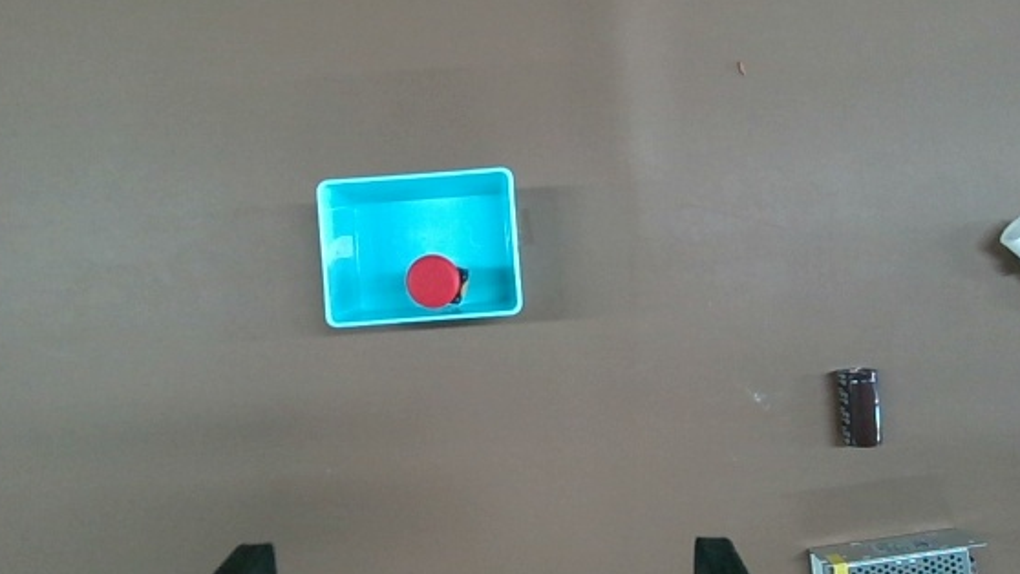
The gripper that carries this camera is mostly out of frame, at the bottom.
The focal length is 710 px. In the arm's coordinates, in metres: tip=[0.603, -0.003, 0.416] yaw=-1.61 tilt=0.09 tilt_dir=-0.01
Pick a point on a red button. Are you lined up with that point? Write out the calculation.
Red button: pixel (432, 276)
Spot straight below the gripper: (524, 364)
Gap right in the picture: about -0.064 m
Gap up in the picture: about 0.073 m
Picture right, in the arm's axes = (cos(yaw), sin(yaw)) = (cos(-1.61), sin(-1.61)) = (-0.039, -0.999)
Picture up, in the arm's axes = (-sin(yaw), cos(yaw)) = (0.999, -0.039)
Move = gap right * picture right + gap up * picture up = -0.064 * (-0.039, -0.999) + 0.073 * (0.999, -0.039) = (0.075, 0.061) m
Target = tip + move = (0.603, -0.003) + (0.075, 0.061) = (0.678, 0.058) m
Length of the move = sqrt(0.075^2 + 0.061^2) = 0.097 m
Lined up (within 0.02 m)? 0.097 >= 0.02, so no
